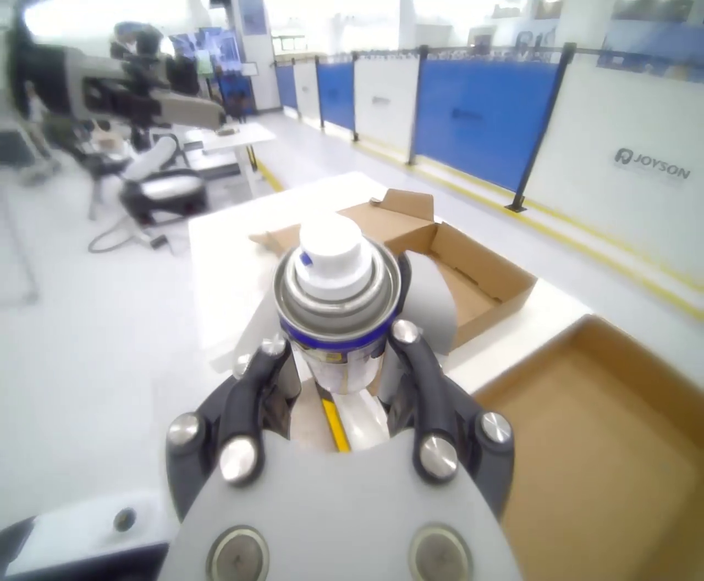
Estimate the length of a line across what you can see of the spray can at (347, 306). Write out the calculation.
True span ~ 3.9 cm
Endpoints: (274, 285), (392, 320)
Span in the image = sqrt((392 - 274)**2 + (320 - 285)**2) = 123 px
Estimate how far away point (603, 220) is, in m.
1.765
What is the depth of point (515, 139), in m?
2.099
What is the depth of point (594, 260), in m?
1.694
